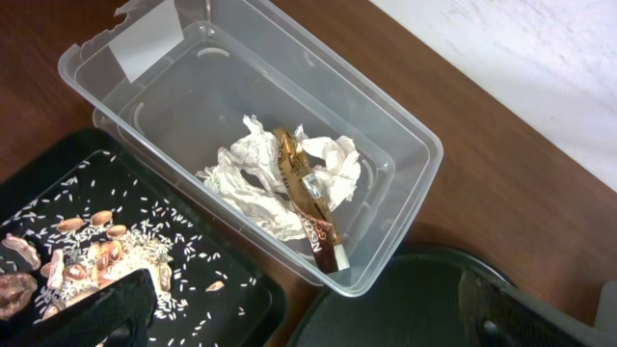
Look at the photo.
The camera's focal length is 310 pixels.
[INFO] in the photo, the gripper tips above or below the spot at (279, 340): above
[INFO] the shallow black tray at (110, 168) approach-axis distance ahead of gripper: 9.0 in
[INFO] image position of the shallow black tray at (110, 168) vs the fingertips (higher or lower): higher
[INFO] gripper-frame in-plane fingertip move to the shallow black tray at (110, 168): 8.3 in to the left; 2.6 in down
